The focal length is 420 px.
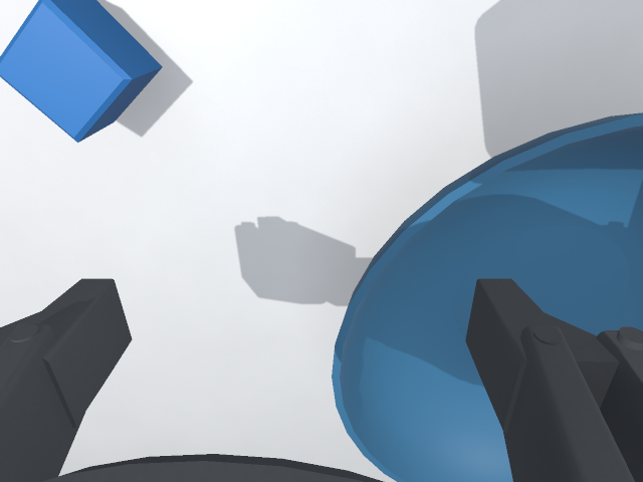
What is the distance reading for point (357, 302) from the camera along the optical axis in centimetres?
13.8

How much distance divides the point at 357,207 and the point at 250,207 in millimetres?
44

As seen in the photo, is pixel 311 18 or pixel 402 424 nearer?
pixel 311 18

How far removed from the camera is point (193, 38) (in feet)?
0.47

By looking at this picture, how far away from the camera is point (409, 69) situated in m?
0.15

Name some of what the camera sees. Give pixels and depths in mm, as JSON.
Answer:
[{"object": "bowl", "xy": [427, 289], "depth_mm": 188}, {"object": "cube", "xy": [76, 65], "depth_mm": 121}]

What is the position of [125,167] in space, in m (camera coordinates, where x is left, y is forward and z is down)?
(0.078, 0.167, -0.029)

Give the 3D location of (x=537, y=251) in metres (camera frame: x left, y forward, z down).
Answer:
(-0.092, 0.179, 0.005)

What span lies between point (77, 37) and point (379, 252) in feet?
0.35

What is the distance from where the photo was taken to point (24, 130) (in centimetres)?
16.0

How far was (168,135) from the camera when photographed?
0.526 feet

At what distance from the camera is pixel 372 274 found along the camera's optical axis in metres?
0.13

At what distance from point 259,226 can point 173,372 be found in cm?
10.3

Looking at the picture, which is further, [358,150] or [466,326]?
[466,326]

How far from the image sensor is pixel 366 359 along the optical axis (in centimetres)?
18.2

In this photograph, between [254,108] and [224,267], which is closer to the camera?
[254,108]

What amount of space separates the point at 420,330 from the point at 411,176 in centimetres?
7.6

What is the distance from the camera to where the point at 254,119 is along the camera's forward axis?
0.515ft
